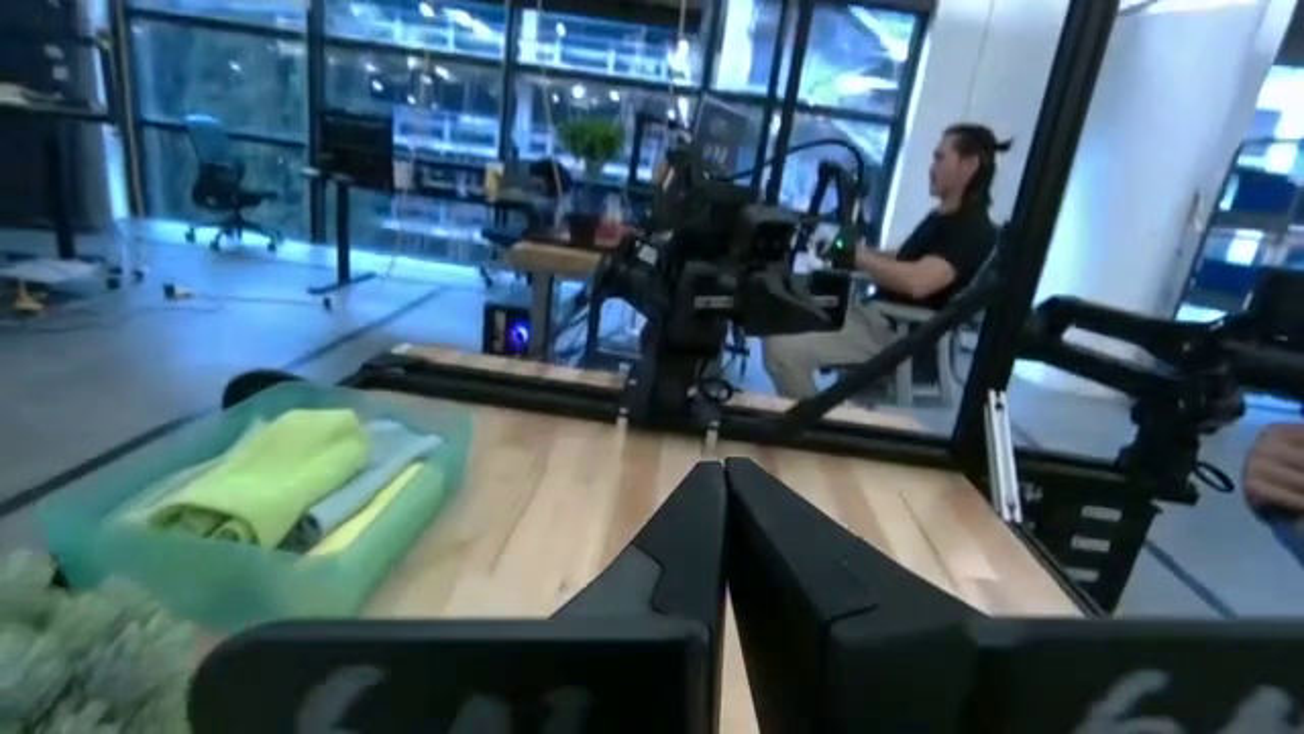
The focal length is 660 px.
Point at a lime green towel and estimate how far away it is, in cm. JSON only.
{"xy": [292, 461], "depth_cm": 46.8}
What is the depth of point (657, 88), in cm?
405.0
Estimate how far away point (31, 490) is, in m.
1.850
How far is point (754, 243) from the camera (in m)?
0.624
